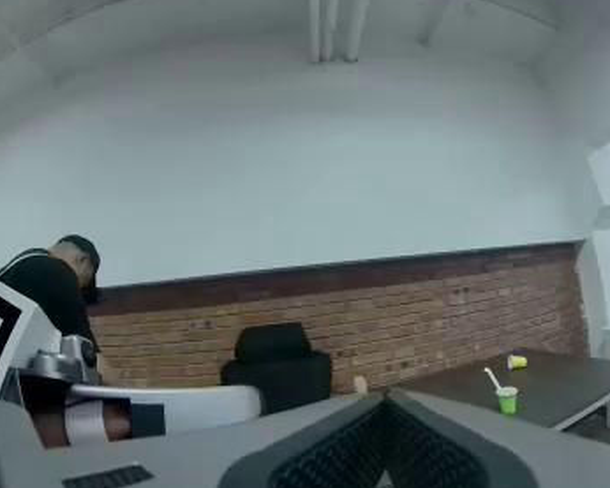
Operator: i need the depth for the point at x=566, y=164
Options: 4 ft | 2 ft
Robot: 4 ft
Operator: Can you tell how far the point at x=399, y=81 is from the camera?
Options: 11 ft | 5 ft | 23 ft
Robot: 5 ft
Operator: What's the length of the vector from the point at x=198, y=185 to the point at x=258, y=187? No need to be exact.
Robot: 1 ft.
Operator: Tell me whether the point at x=247, y=131 is closer to the camera than the point at x=279, y=326.
Options: No | Yes
Robot: No
Operator: how about the point at x=198, y=185, is it farther than 10 ft from the camera
Options: Yes | No
Robot: No
Operator: The point at x=258, y=187 — depth?
Options: 3 ft | 13 ft | 5 ft | 8 ft
Robot: 5 ft
